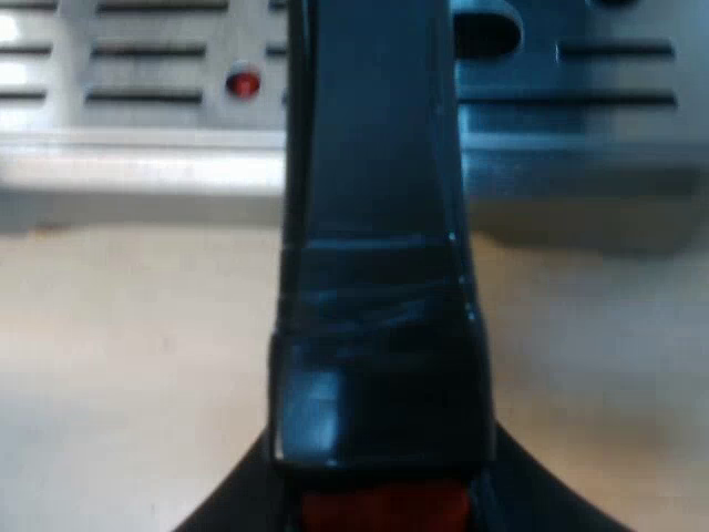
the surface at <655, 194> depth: 0.20 m
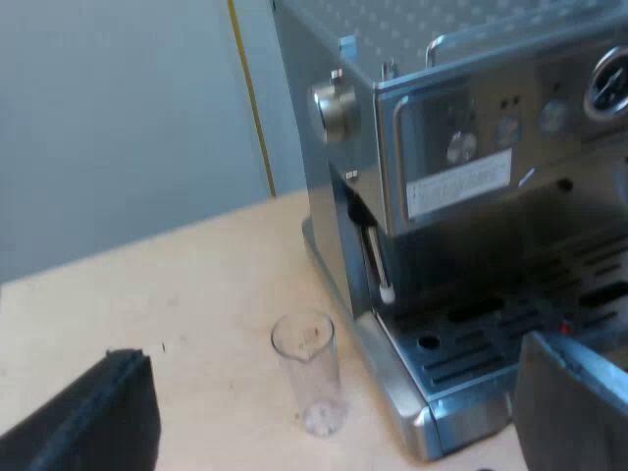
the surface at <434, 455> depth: 0.48 m
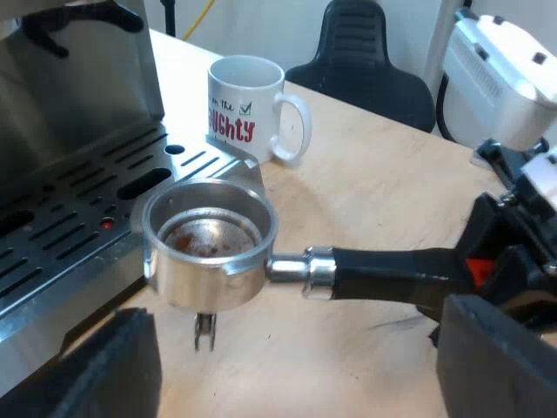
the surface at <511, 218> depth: 0.24 m
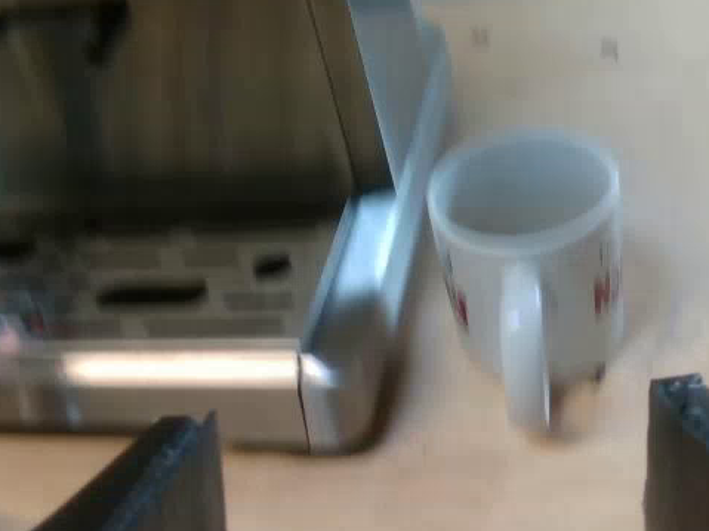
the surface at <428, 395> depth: 0.43 m
